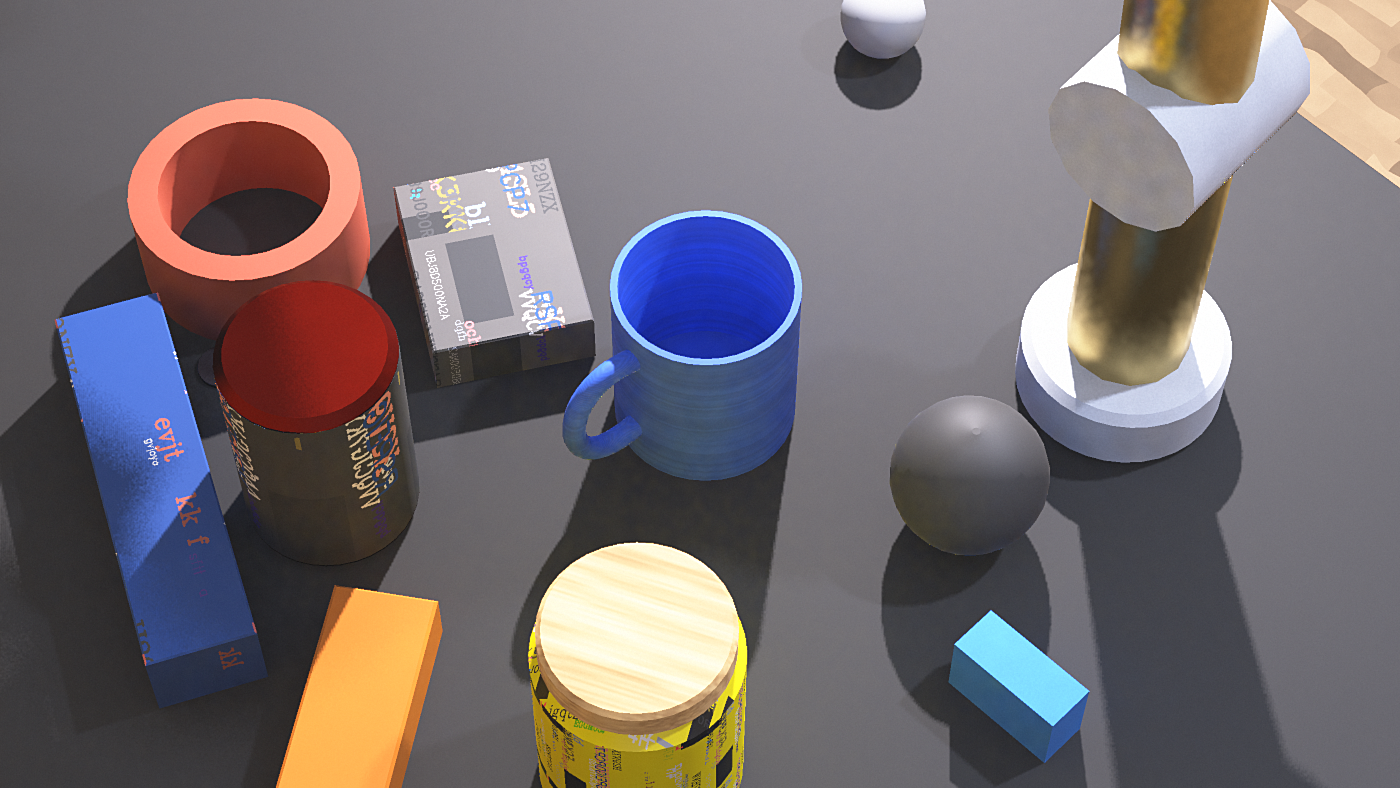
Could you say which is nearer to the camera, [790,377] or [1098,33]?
[790,377]

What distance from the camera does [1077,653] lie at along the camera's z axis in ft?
3.804

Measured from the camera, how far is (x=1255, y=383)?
123.6 cm

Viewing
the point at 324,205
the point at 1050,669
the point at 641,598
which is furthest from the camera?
the point at 324,205

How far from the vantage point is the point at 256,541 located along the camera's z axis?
118.9cm

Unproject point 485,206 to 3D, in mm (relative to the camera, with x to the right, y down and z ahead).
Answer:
(-96, -84, 1256)

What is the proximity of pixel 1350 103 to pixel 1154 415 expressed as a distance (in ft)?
4.597

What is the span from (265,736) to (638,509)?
185mm

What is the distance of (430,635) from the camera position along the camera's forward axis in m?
1.137

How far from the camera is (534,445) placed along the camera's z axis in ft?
3.991

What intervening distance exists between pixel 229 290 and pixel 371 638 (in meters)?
0.180

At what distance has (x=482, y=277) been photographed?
1233mm

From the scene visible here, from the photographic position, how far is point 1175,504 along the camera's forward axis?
120.1 centimetres

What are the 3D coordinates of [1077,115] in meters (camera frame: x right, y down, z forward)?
(0.144, -0.106, 1.066)

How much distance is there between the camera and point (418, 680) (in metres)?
1.125

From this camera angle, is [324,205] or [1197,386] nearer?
[1197,386]

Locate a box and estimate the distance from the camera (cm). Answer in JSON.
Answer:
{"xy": [494, 272], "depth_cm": 123.5}

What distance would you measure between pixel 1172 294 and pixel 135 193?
453 mm
